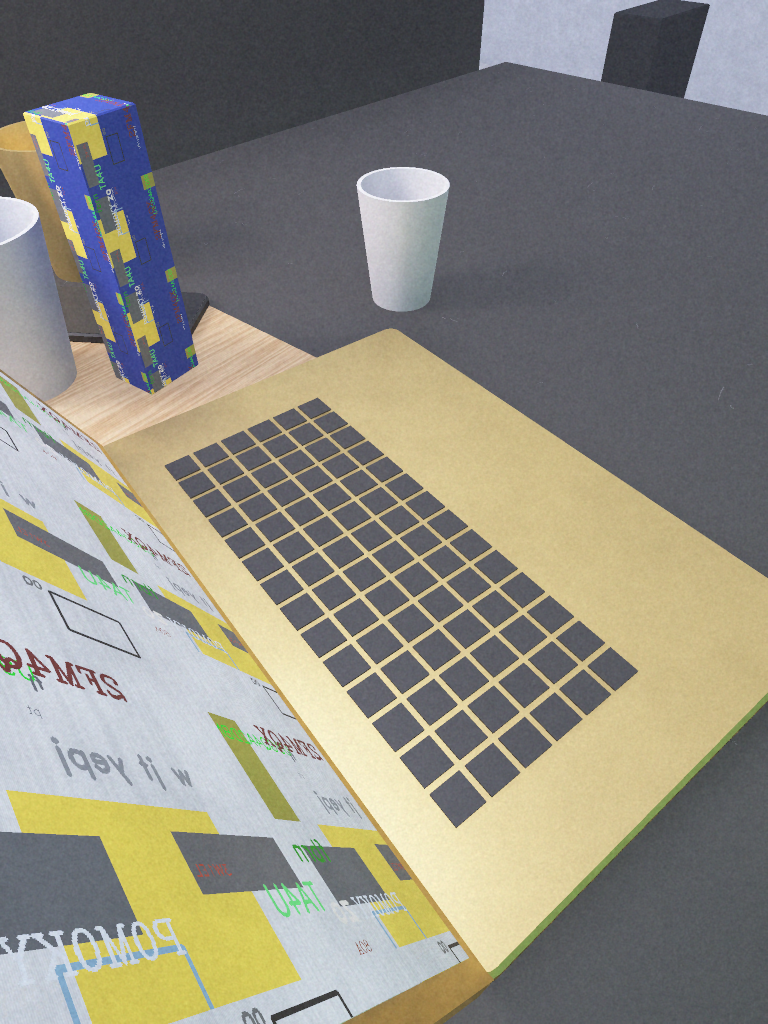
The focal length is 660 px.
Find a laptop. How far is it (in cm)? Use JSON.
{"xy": [334, 694], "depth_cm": 29.6}
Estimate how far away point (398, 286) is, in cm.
53.3
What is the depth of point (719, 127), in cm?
87.8
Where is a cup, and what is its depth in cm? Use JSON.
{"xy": [402, 233], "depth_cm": 49.7}
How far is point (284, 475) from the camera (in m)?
0.39
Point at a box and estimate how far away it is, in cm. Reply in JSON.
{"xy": [116, 234], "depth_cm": 39.6}
